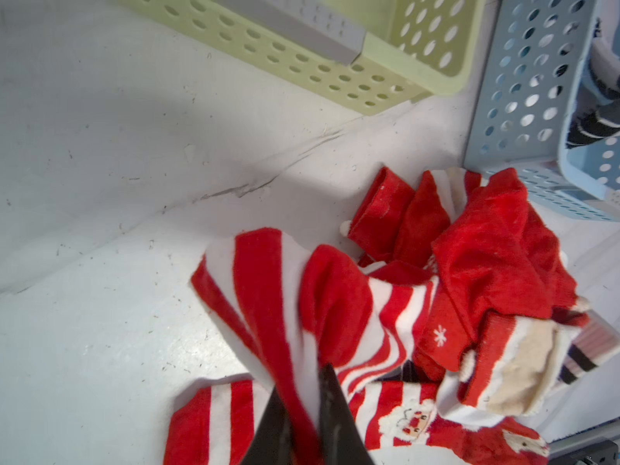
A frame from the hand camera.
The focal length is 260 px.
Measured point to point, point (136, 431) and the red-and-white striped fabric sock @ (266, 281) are 0.18 metres apart.
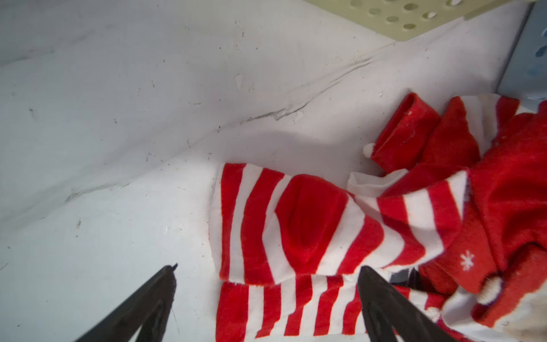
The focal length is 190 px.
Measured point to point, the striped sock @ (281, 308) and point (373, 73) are 0.21 metres apart.
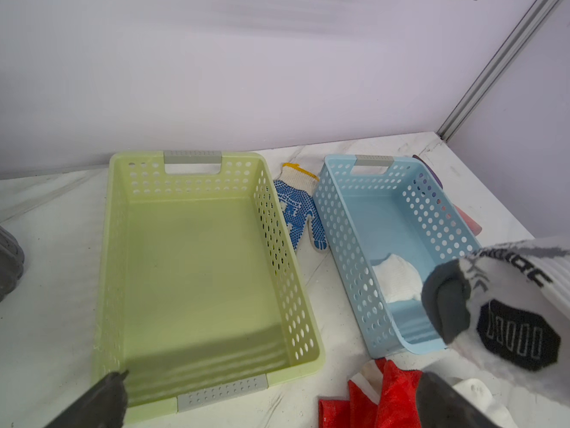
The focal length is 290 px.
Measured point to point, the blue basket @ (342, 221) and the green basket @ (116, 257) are 0.30 metres apart.
